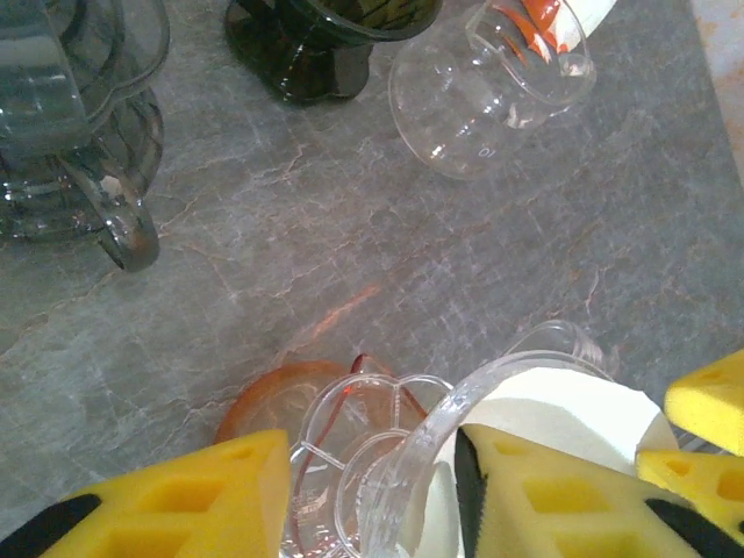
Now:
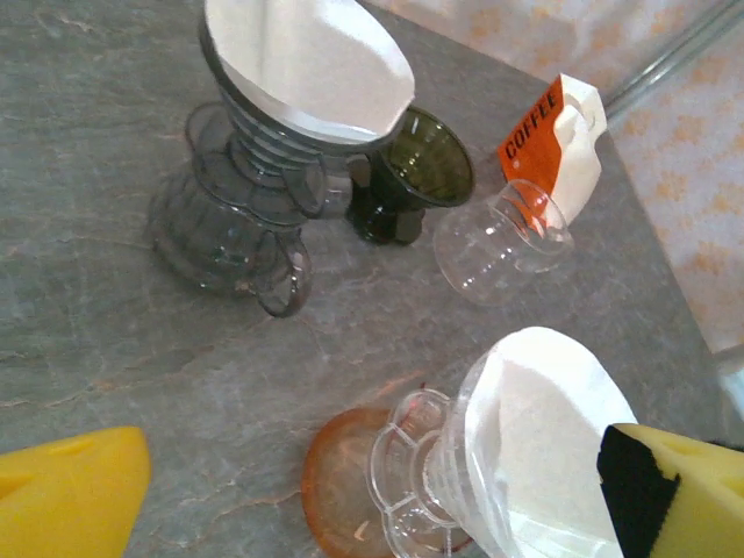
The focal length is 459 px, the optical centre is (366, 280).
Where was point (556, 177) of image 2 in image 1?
out of view
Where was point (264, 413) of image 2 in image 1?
[147, 395]
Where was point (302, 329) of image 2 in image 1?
[192, 261]
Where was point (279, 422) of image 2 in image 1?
[172, 402]
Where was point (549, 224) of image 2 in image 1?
[560, 43]
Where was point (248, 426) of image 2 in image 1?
[124, 418]
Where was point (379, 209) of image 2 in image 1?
[299, 49]
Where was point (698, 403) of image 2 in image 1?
[720, 258]
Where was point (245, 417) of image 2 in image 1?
[119, 408]
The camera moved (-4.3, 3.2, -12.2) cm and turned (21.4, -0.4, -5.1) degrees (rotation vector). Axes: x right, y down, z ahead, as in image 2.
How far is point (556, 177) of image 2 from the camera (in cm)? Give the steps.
In image 1: out of view, so can't triangulate
Depth by eye ≈ 50.8 cm
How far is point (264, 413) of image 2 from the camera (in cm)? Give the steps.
In image 1: (147, 395)
Lens distortion: small
Without the rotation = (147, 395) rotated by (-21.4, 0.4, 5.1) degrees = (93, 580)
Disparity in x = 93 - 264 = -171 px
Pixels from centre = 93 - 366 = -273 px
Depth = (focal length · move right - pixels from centre · move ahead) / disparity = (459 · (-4.3) - (-273) · (-12.2)) / (-171) = (-1973.7 - 3330.6) / (-171) = -5304.3 / (-171) = 31.0 cm
